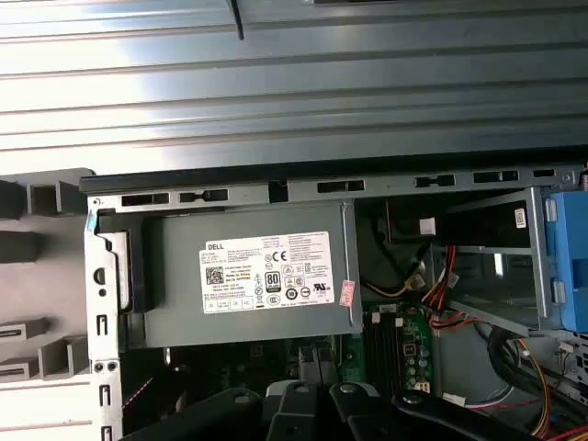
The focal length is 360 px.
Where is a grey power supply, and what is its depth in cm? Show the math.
Position in the image: (242, 275)
Edges: (150, 281), (356, 266)
Size in pixels = sqrt((356 - 150)^2 + (281 - 266)^2) = 207 px
Physical size ≈ 12.2 cm
Depth = focal length * physical size / size in pixels = 360 * 12.2 / 207 = 21.2 cm
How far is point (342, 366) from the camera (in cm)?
35.2
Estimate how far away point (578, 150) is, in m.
0.215
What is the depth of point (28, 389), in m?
0.364
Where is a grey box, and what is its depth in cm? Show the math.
Position in the image: (178, 322)
Edges: (151, 280), (356, 266)
Size in pixels = sqrt((356 - 151)^2 + (280 - 266)^2) = 205 px
Physical size ≈ 12.2 cm
Depth = focal length * physical size / size in pixels = 360 * 12.2 / 205 = 21.4 cm
